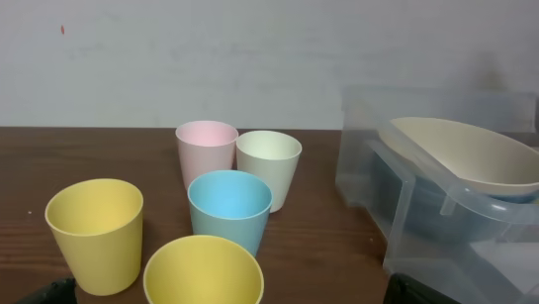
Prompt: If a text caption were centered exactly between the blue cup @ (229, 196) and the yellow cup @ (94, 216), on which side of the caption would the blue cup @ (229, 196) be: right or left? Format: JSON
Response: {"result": "right"}

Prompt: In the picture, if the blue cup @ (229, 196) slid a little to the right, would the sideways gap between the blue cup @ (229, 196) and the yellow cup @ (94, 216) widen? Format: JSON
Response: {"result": "yes"}

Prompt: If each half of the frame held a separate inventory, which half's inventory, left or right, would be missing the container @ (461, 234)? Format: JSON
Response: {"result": "left"}

